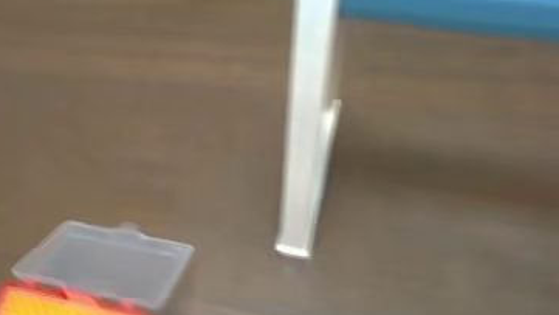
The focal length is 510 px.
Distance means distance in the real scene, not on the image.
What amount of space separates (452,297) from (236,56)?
1.063 ft

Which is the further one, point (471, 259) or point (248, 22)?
point (248, 22)

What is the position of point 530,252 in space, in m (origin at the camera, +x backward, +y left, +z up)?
(-0.430, -0.198, -0.076)

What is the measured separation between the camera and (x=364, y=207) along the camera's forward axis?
1.493ft

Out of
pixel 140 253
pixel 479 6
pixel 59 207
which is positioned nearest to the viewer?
pixel 479 6

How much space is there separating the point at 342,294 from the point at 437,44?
29.6 centimetres

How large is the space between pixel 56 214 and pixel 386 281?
0.984 ft

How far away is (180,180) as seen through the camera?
47.4cm

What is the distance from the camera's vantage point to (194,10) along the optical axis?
60.9cm

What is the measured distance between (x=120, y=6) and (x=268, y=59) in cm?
21.0

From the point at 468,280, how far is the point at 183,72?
345 mm

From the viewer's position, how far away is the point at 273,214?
1.483 feet

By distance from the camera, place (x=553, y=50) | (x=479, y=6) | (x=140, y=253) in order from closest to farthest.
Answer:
(x=479, y=6), (x=140, y=253), (x=553, y=50)

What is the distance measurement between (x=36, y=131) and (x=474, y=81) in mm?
450

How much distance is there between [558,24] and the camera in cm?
26.1

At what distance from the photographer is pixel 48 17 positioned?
24.10 inches

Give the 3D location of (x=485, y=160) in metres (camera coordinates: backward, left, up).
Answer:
(-0.480, -0.181, -0.004)

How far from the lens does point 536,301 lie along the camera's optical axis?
1.336ft

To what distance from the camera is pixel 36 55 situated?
0.575m

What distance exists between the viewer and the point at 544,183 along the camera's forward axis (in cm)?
46.5

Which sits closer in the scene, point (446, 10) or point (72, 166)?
point (446, 10)

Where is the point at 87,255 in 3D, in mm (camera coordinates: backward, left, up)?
(-425, 169, -86)
